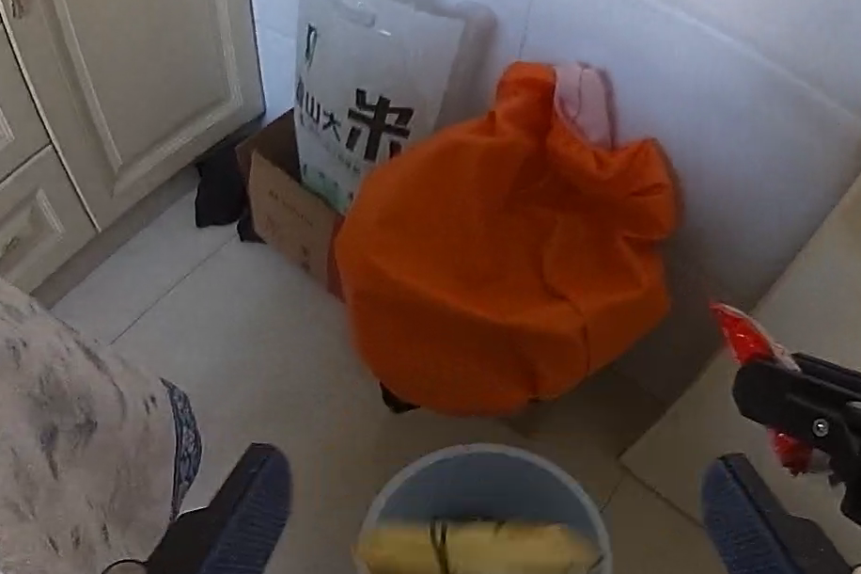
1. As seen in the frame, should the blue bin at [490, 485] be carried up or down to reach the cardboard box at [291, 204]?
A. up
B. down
A
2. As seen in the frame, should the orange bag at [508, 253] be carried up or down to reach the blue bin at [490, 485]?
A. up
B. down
B
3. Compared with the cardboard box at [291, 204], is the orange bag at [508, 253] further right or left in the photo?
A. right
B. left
A
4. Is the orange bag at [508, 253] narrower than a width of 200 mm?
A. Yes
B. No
B
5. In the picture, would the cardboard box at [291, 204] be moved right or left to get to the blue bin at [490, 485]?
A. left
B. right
B
